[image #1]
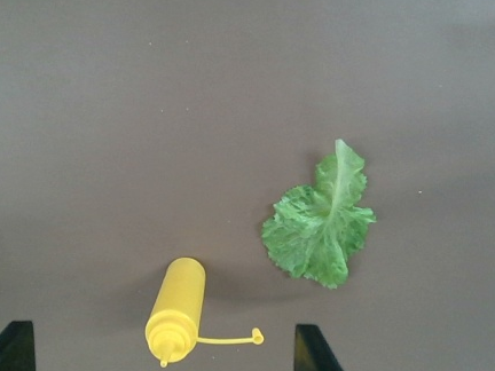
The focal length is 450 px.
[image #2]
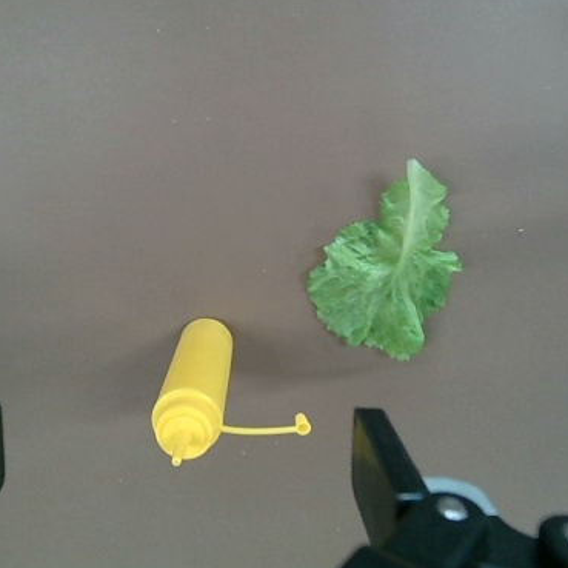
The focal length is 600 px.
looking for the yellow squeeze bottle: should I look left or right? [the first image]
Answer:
left
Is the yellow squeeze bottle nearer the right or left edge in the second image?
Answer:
left
